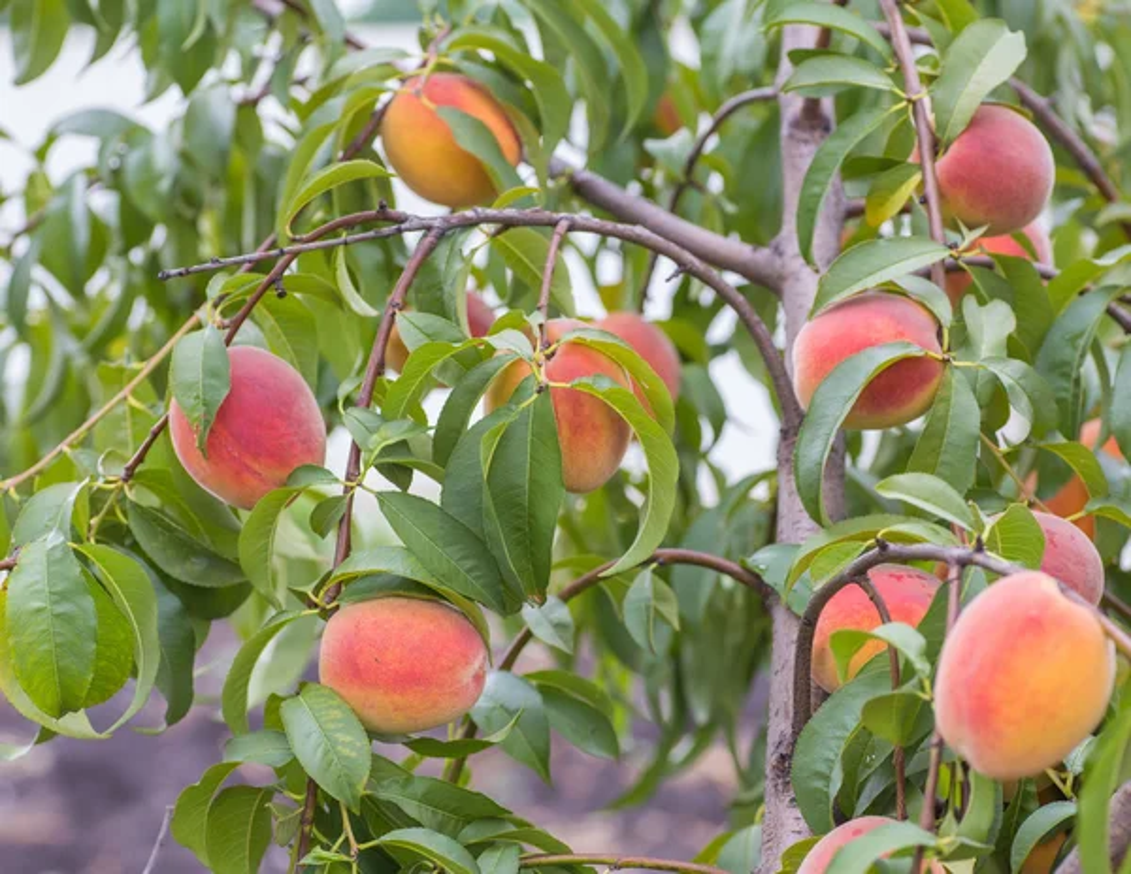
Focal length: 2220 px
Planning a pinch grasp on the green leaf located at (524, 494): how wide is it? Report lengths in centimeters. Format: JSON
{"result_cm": 3.3}
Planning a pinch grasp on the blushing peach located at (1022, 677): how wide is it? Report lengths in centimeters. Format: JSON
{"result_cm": 7.1}
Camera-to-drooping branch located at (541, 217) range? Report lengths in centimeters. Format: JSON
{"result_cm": 98.8}
